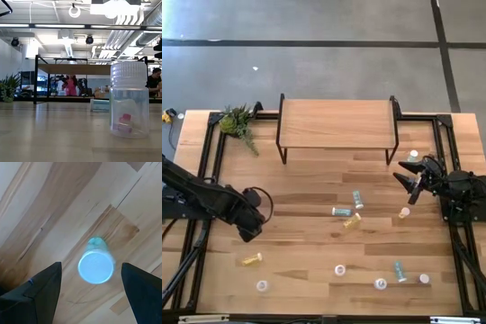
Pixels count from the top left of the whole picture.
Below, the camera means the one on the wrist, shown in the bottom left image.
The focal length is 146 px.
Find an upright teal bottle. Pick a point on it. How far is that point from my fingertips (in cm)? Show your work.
Where the fingertips would meet: at (94, 269), depth: about 11.0 cm
Upright teal bottle: at (96, 266), depth: about 11.1 cm
Forward = object depth - fingertip depth = 11.1 - 11.0 = 0.1 cm
Right of the fingertips: about 0.2 cm
Down from the fingertips: about -0.2 cm
Distance = sqrt(forward^2 + right^2 + down^2) = sqrt(0.1^2 + 0.2^2 + (-0.2)^2) = 0.3 cm
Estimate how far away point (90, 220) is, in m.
0.17
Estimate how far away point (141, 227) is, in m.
0.16
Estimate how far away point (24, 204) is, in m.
0.17
